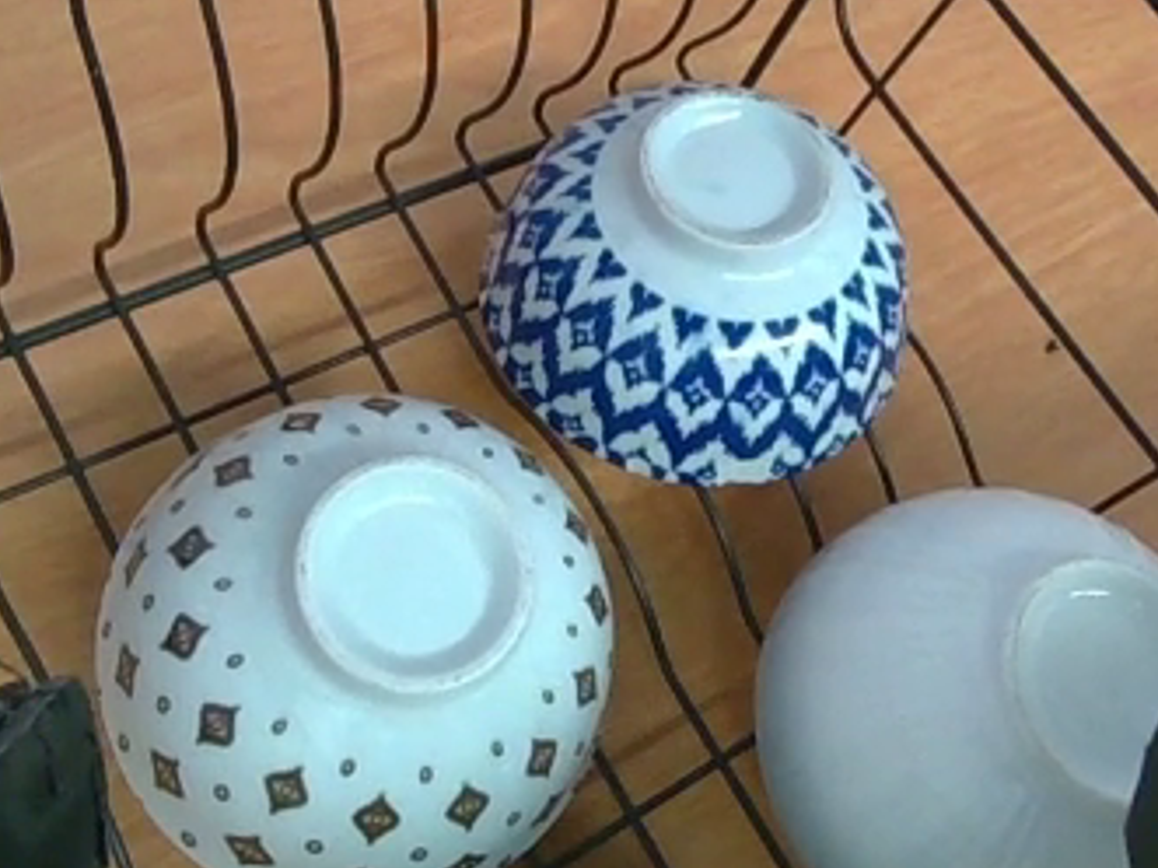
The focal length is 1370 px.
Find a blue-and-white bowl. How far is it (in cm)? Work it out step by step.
Location: (694, 288)
Opposite edges: (484, 285), (904, 285)
Apparent span = 904 - 484 = 420 px
Real span ~ 10.6 cm
Distance from the camera = focal length * real span / apparent span = 1370 * 10.6 / 420 = 34.6 cm
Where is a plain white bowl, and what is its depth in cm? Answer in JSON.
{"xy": [974, 666], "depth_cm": 29.7}
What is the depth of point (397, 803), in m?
0.256
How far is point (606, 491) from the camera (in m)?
0.379
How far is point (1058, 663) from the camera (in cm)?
29.4
